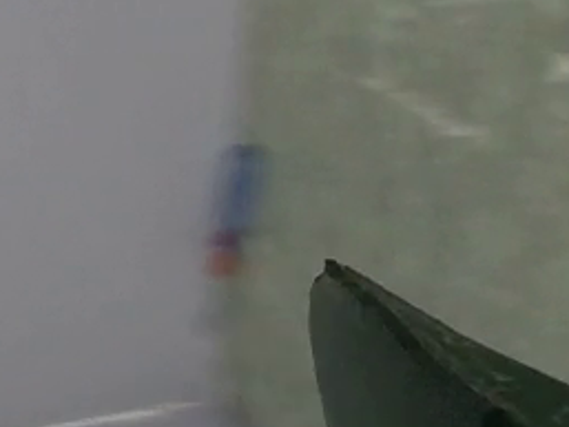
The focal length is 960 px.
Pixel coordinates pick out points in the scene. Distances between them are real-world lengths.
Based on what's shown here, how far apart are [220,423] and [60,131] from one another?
27.2 centimetres

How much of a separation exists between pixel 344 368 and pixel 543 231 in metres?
0.323

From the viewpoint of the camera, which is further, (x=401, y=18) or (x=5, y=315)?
(x=5, y=315)

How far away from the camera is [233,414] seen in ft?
2.459

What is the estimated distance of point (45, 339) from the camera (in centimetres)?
68.4

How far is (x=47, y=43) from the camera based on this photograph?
591mm

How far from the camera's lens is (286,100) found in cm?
60.5

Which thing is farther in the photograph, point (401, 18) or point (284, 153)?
point (284, 153)

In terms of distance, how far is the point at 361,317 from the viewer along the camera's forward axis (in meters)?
0.127

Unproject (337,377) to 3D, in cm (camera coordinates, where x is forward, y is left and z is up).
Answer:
(13.7, -0.7, -2.2)

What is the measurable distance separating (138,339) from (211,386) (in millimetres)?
79

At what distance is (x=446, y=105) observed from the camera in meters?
0.480

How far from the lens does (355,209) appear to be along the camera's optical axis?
0.557m

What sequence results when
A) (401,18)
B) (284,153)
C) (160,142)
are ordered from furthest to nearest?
1. (160,142)
2. (284,153)
3. (401,18)

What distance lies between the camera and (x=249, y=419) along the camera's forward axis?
0.715 meters

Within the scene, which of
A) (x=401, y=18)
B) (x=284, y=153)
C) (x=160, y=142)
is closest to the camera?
(x=401, y=18)

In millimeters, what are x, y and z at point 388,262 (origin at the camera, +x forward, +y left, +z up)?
(538, -52, -26)

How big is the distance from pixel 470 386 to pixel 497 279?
37.8cm

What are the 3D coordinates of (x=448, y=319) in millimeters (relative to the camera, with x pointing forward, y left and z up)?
(505, -78, -52)

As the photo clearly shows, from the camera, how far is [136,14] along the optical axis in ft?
2.006

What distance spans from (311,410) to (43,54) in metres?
0.285

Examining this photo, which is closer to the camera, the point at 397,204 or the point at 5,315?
the point at 397,204

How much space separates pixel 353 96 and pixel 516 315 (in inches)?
5.96
